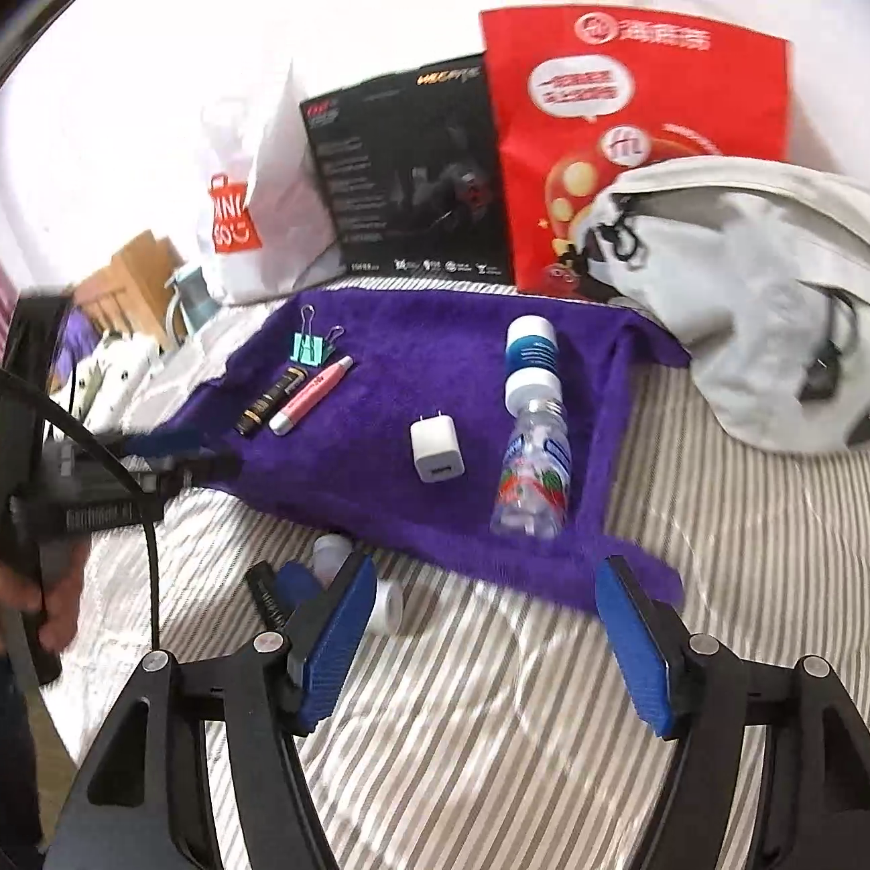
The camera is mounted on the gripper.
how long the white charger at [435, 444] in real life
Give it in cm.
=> 3.9cm
